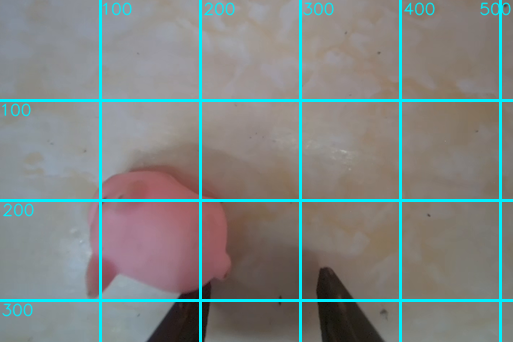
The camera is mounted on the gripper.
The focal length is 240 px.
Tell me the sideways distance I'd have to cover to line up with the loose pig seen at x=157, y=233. 3.2 centimeters to the left
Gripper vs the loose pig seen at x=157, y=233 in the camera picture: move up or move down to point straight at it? up
